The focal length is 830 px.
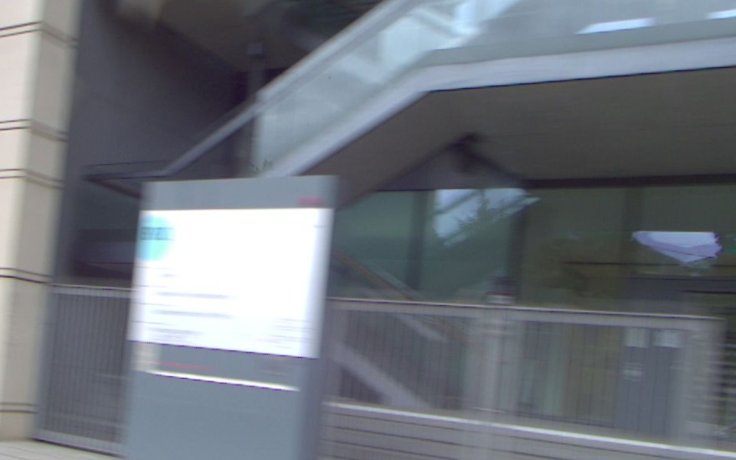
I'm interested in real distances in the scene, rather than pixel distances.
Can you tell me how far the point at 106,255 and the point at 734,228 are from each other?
9722 mm

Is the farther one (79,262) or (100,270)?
(100,270)

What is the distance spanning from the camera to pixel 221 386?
28.3 ft

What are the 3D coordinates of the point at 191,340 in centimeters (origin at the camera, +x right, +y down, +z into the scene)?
(-194, 115, 887)

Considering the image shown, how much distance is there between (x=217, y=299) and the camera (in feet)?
29.1

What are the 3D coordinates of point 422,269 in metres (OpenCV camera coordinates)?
(0.94, 0.70, 14.88)

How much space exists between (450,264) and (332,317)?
6.45 meters

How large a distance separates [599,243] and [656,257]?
1.44 meters

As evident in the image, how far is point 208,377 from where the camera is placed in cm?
873

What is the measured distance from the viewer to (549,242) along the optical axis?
49.2ft

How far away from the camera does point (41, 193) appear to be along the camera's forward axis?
410 inches

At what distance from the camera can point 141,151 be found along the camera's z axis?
1495 centimetres

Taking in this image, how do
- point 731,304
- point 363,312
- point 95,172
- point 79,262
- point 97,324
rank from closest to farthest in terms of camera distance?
1. point 363,312
2. point 97,324
3. point 79,262
4. point 95,172
5. point 731,304

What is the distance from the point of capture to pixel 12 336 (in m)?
9.93

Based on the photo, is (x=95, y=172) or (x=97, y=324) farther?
(x=95, y=172)

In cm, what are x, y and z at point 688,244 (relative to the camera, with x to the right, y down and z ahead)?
(516, 28, 1402)

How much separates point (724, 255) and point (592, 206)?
2424 mm

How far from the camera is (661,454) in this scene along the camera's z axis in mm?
9708

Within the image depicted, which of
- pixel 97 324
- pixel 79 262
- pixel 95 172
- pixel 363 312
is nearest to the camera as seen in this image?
pixel 363 312

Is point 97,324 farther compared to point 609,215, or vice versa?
point 609,215

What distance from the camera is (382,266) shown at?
17.3m

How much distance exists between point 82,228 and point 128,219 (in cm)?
115

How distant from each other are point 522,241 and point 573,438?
15.6 ft
